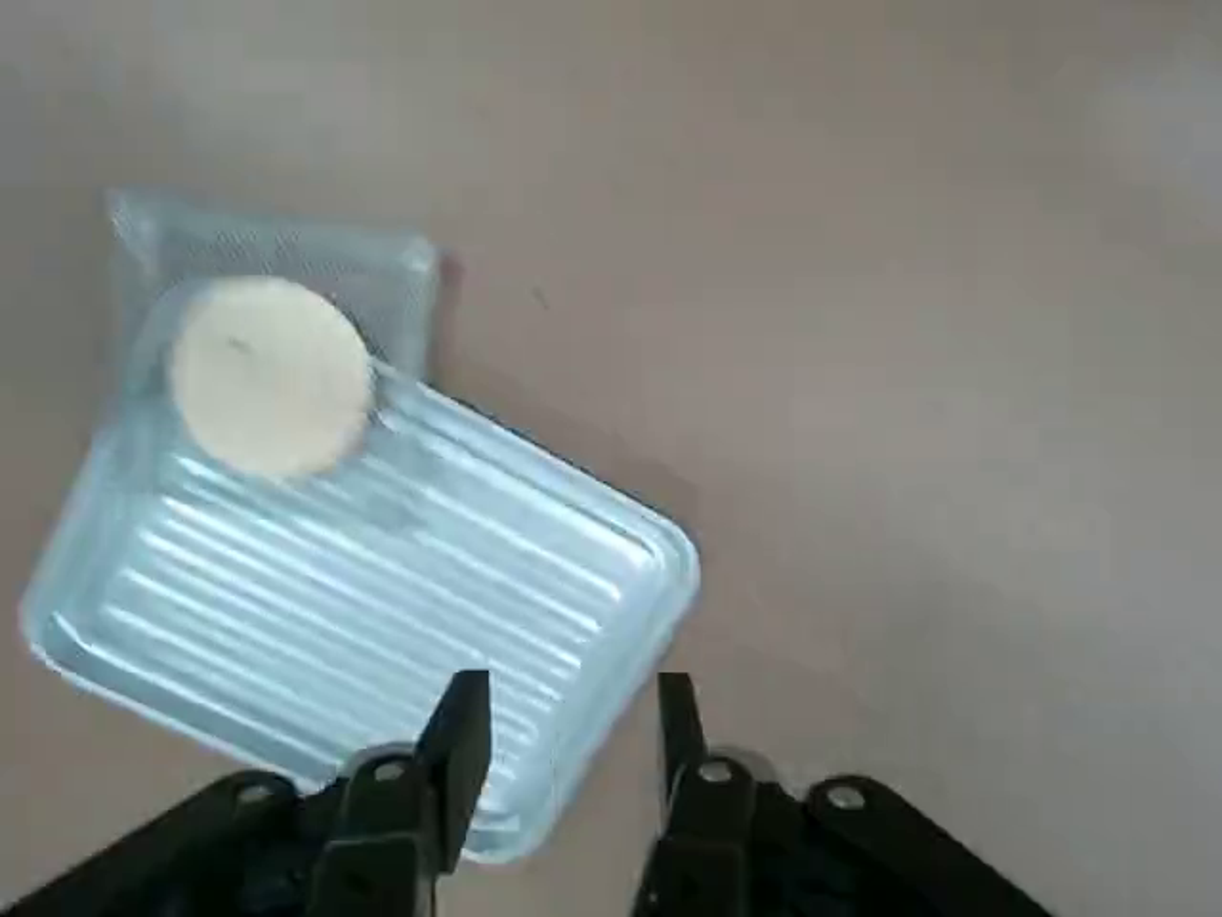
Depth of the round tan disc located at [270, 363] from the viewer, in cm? ~31.1 cm
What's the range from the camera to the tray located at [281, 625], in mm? ~346 mm
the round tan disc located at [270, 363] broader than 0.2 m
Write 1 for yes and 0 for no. 0
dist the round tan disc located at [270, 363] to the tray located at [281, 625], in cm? ~12.3 cm
